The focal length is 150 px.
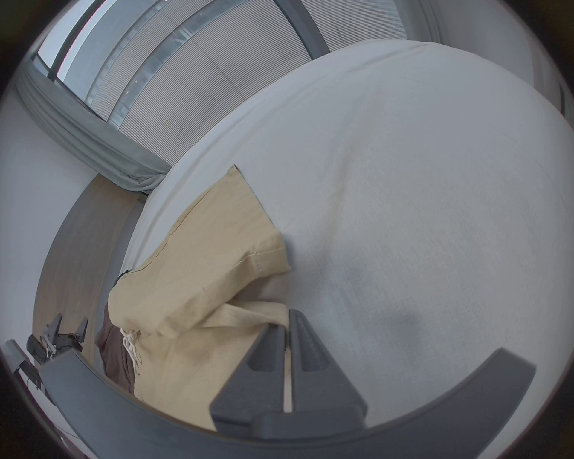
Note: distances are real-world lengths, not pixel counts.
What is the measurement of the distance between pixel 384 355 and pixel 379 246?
67 mm

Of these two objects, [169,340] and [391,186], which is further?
[169,340]

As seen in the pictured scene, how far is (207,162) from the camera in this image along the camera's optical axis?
0.379m

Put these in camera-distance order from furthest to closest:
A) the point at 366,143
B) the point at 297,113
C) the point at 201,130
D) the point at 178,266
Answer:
the point at 201,130
the point at 297,113
the point at 178,266
the point at 366,143

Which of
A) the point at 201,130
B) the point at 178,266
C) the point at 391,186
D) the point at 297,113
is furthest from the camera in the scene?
the point at 201,130

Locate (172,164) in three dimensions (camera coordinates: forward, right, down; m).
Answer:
(0.988, -0.893, -0.513)

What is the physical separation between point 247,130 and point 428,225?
39.3cm

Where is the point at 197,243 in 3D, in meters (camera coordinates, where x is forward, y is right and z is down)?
(0.192, -0.121, 0.018)

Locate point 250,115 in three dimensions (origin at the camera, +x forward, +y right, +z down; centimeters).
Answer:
(41.2, -11.3, -36.0)

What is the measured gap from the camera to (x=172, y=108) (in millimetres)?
706

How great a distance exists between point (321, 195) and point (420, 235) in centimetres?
8.4

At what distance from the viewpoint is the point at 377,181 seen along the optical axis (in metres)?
0.111

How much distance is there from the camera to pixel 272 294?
0.115 m

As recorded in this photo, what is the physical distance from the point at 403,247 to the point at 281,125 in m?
0.274

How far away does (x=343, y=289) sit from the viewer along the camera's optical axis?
0.092m

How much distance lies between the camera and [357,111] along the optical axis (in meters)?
0.163

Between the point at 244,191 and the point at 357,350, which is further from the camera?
the point at 244,191

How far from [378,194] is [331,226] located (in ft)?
0.148

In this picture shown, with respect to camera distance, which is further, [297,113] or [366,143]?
[297,113]

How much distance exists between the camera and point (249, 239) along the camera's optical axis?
5.70 inches

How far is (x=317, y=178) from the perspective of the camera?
0.476 feet

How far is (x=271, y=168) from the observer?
0.638ft

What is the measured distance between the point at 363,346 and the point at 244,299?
95 mm
